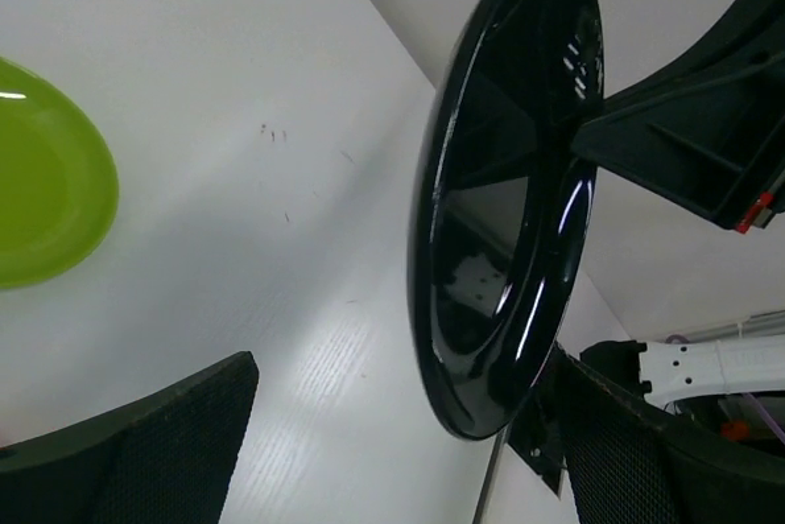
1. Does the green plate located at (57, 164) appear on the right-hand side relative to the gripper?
no
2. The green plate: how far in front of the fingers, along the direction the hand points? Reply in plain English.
Still 19.8 centimetres.
